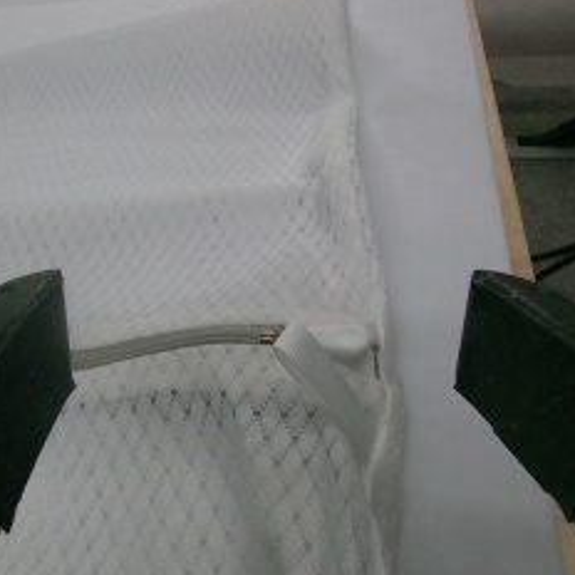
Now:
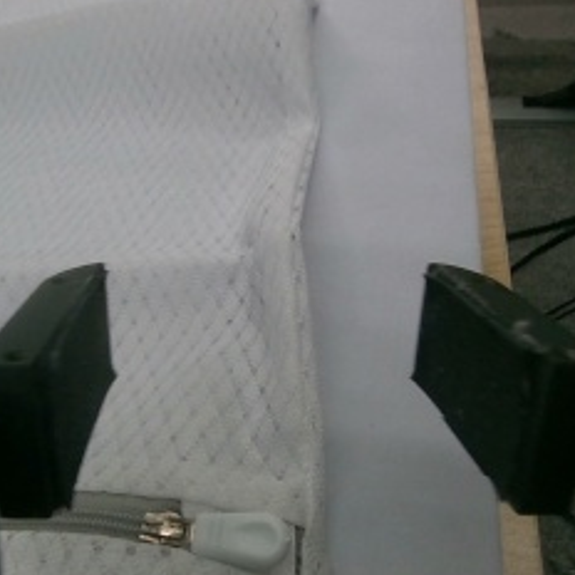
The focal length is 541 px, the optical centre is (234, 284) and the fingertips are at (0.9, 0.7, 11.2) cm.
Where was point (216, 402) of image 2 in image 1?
[298, 275]
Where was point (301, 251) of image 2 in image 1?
[359, 173]
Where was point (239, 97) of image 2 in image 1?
[290, 82]
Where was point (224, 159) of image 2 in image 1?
[281, 127]
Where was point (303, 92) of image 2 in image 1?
[344, 75]
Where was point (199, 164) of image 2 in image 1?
[261, 132]
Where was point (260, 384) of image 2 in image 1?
[332, 263]
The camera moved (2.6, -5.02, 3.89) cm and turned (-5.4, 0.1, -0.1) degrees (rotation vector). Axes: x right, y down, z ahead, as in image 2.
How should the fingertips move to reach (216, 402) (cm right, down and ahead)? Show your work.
Same point in image 1: (298, 275)
Lens distortion: small
Corrected for the turn = (298, 275) rotated by (5.4, -0.1, 0.1) degrees = (297, 224)
Parallax in y = 224 - 402 = -178 px
Pixels from centre = 224 - 284 = -60 px
Depth = (focal length * move down - pixels from centre * move ahead) / parallax = (541 * (-5.02) - (-60) * 3.89) / (-178) = (-2715.82 - (-233.4)) / (-178) = -2482.42 / (-178) = 13.9 cm
Right of the camera = (x - centre x) * depth / focal length = (216 - 234) * 13.9 / 541 = -0.5 cm
Down from the camera = (y - centre y) * depth / focal length = (402 - 284) * 13.9 / 541 = 3.0 cm
From the fingertips = (right, down, depth) - fingertips = (-0.5, 3.0, 13.9) - (0.9, 0.7, 11.2) = (-1.4, 2.3, 2.7) cm
If I closed now, would that point be between the fingertips? no
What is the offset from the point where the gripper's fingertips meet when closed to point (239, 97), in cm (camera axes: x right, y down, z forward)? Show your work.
Same point in image 1: (290, 82)
Lens distortion: small
Corrected for the turn = (290, 82) rotated by (5.4, -0.1, 0.1) degrees = (292, 22)
Parallax in y = 22 - 97 = -75 px
Pixels from centre = 22 - 284 = -262 px
Depth = (focal length * move down - pixels from centre * move ahead) / parallax = (541 * (-5.02) - (-262) * 3.89) / (-75) = (-2715.82 - (-1019.18)) / (-75) = -1696.64 / (-75) = 22.6 cm
Right of the camera = (x - centre x) * depth / focal length = (239 - 234) * 22.6 / 541 = 0.2 cm
Down from the camera = (y - centre y) * depth / focal length = (97 - 284) * 22.6 / 541 = -7.8 cm
From the fingertips = (right, down, depth) - fingertips = (0.2, -7.8, 22.6) - (0.9, 0.7, 11.2) = (-0.7, -8.5, 11.4) cm
If I closed now, would that point be between the fingertips? no
